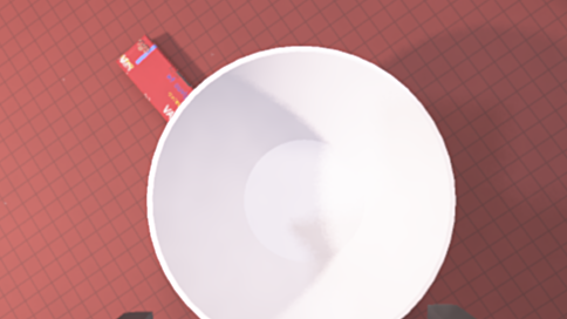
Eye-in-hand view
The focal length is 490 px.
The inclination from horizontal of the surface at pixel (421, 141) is 62 degrees.
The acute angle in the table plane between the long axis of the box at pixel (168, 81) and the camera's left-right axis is 49 degrees.
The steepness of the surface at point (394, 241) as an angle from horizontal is 57 degrees.
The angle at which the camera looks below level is 81 degrees.
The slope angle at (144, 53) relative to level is 0 degrees.
